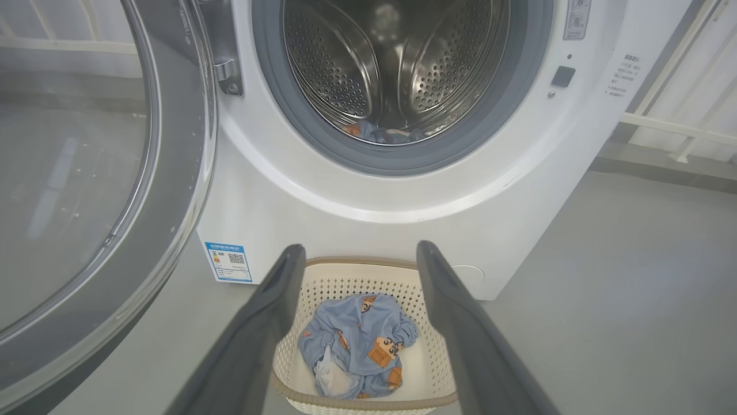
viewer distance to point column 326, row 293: 51.2 centimetres.
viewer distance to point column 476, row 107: 37.8 centimetres.
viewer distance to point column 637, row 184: 111.2 centimetres.
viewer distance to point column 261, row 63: 31.2 centimetres.
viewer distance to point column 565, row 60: 31.0 centimetres.
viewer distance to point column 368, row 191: 42.8 centimetres.
